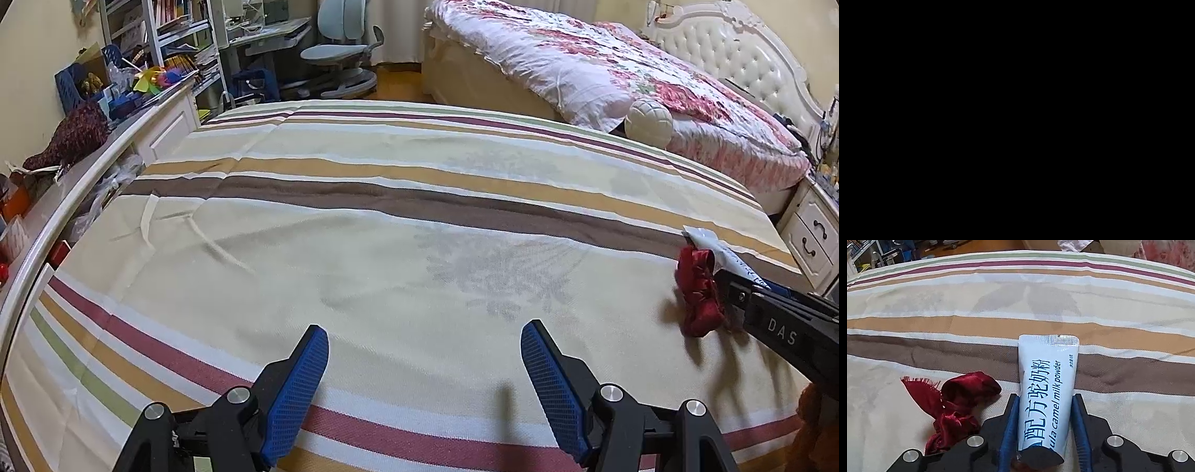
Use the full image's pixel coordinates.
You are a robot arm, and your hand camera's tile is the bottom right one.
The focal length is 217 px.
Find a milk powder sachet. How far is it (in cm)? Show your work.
Position in the image: (1046, 398)
Edge pixels: (1019, 401), (1071, 402)
Apparent size = sqrt((1071 - 1019)**2 + (402 - 401)**2) = 52 px
Real size ~ 2.7 cm
Depth = focal length * real size / apparent size = 217 * 2.7 / 52 = 11.3 cm
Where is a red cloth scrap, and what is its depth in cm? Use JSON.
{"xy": [955, 405], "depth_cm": 10.5}
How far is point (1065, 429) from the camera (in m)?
0.10
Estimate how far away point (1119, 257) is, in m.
0.26
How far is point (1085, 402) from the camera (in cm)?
13.0
